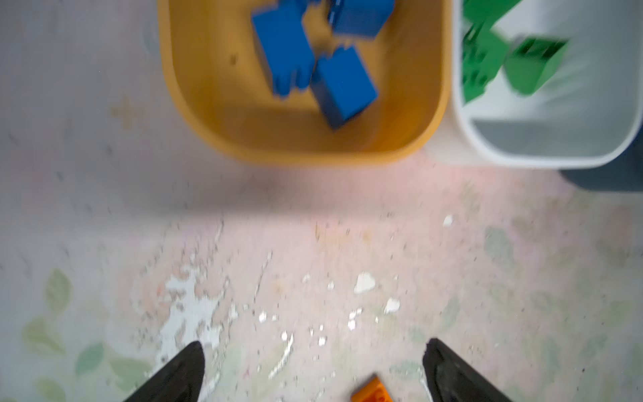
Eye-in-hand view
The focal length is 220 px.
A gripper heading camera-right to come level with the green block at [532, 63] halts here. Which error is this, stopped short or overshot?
Stopped short
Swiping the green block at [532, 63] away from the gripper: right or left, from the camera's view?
Right
